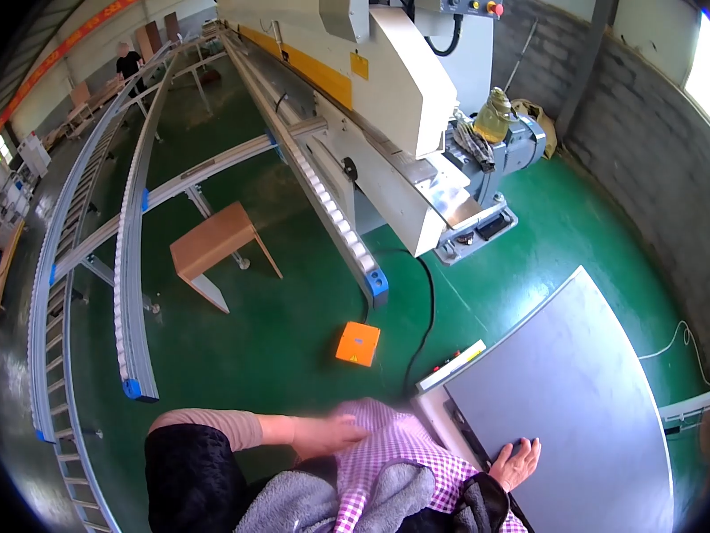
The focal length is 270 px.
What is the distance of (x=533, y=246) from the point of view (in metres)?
1.73

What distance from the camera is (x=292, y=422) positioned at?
1.412 ft

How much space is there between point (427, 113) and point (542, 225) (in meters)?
1.81

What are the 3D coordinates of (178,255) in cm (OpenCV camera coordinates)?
(-85.2, -4.8, 111.7)

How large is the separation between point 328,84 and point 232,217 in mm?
731

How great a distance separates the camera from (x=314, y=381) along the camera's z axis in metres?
1.36

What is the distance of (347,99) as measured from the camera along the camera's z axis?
90.7 cm

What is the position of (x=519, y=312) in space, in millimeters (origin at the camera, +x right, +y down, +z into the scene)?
(1033, 301, 1484)

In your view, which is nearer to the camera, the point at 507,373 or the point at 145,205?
the point at 507,373

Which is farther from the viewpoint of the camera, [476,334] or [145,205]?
[476,334]

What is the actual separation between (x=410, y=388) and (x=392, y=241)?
943mm

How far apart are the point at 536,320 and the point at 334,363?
1084 mm

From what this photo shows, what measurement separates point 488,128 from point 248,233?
1.08m

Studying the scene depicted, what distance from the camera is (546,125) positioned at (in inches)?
80.54

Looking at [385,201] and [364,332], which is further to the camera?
[364,332]

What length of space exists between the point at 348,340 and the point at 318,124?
110.1 cm

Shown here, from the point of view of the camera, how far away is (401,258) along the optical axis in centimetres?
166.9

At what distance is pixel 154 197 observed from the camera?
0.97m

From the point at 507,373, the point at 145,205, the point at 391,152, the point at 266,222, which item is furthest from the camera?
the point at 266,222

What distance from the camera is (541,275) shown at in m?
1.61

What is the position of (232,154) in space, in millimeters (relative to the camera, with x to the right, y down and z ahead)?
(-547, -492, 1053)

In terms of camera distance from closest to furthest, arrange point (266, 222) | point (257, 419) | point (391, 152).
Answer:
point (257, 419) < point (391, 152) < point (266, 222)

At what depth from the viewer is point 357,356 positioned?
1.31 m
